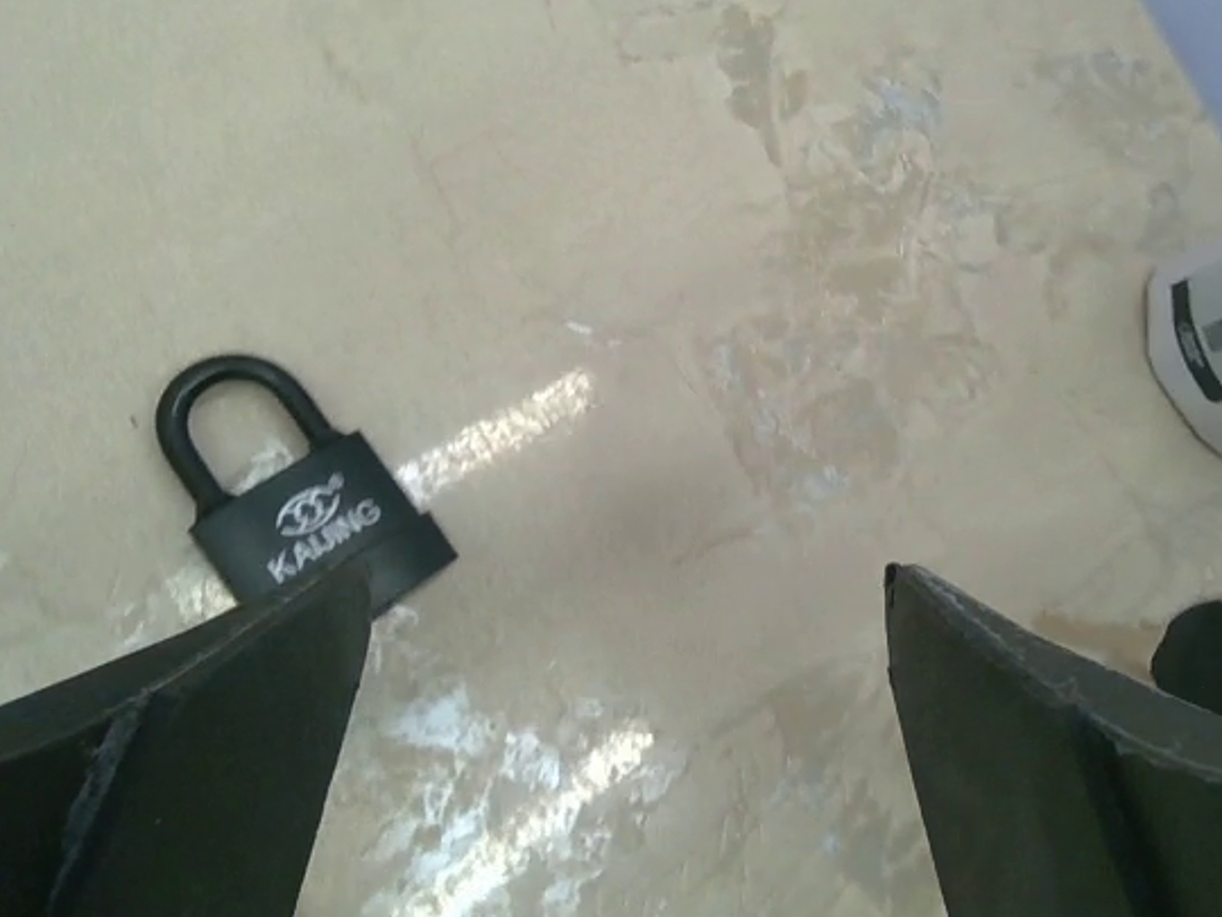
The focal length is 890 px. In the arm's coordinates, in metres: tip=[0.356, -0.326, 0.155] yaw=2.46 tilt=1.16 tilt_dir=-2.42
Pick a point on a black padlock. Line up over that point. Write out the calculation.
Black padlock: at (333, 508)
Where the gripper would land: (475, 640)
Error right in the picture ≈ -0.046 m
Error up in the picture ≈ 0.032 m
Picture right, in the arm's axes = (cos(yaw), sin(yaw)) = (cos(2.46), sin(2.46)) = (-0.777, 0.630)
Picture up, in the arm's axes = (-sin(yaw), cos(yaw)) = (-0.630, -0.777)
Move = error right × picture right + error up × picture up = -0.046 × (-0.777, 0.630) + 0.032 × (-0.630, -0.777) = (0.016, -0.054) m
New position = tip + move = (0.356, -0.326) + (0.016, -0.054) = (0.372, -0.380) m
Distance to move = √(0.016² + (-0.054)²) = 0.056 m
Lined up before moving (within 0.02 m)? 0.056 ≥ 0.02, so no
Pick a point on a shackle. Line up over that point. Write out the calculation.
Shackle: at (209, 372)
Where the gripper would land: (475, 640)
Error right in the picture ≈ -0.083 m
Error up in the picture ≈ 0.070 m
Picture right, in the arm's axes = (cos(yaw), sin(yaw)) = (cos(2.46), sin(2.46)) = (-0.777, 0.630)
Picture up, in the arm's axes = (-sin(yaw), cos(yaw)) = (-0.630, -0.777)
Move = error right × picture right + error up × picture up = -0.083 × (-0.777, 0.630) + 0.070 × (-0.630, -0.777) = (0.020, -0.107) m
New position = tip + move = (0.356, -0.326) + (0.020, -0.107) = (0.376, -0.433) m
Distance to move = √(0.020² + (-0.107)²) = 0.109 m
Lined up before moving (within 0.02 m)? 0.109 ≥ 0.02, so no
